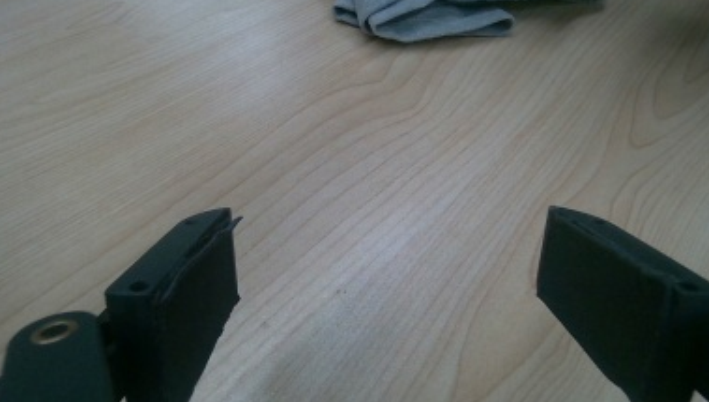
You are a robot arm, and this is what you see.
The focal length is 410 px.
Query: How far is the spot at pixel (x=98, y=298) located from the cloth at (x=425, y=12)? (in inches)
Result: 8.5 inches
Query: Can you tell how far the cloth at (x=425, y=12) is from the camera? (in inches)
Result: 9.2 inches
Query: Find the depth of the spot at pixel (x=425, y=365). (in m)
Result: 0.137 meters
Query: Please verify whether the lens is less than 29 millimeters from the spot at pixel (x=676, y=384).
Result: no
